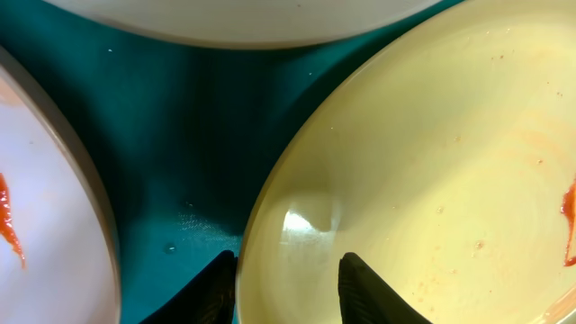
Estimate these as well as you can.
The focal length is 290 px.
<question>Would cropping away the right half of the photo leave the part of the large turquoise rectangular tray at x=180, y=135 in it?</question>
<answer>yes</answer>
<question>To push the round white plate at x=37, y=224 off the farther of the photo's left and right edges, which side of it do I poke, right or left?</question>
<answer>left</answer>
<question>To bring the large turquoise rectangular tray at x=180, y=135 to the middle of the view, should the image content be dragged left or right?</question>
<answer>right</answer>
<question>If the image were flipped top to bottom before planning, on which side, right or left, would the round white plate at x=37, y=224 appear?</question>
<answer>left</answer>
